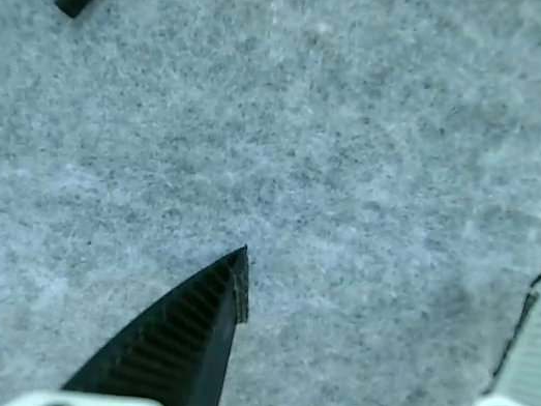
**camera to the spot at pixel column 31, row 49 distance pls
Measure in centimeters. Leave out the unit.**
10.7

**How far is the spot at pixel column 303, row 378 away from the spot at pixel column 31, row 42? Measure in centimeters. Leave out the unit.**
10.8

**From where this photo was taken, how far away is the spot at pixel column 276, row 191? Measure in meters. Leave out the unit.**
0.115

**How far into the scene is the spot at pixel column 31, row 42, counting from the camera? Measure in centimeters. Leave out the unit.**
10.6

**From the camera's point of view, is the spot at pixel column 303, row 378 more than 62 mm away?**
Yes

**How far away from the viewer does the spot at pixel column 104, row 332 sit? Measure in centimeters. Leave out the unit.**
12.5

